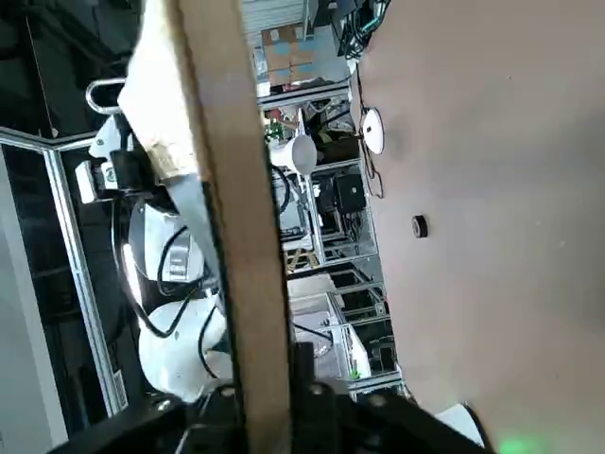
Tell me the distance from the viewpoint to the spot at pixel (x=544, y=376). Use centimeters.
52.6
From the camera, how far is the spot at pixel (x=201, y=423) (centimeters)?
9.4
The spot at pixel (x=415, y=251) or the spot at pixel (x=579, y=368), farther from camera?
spot at pixel (x=415, y=251)
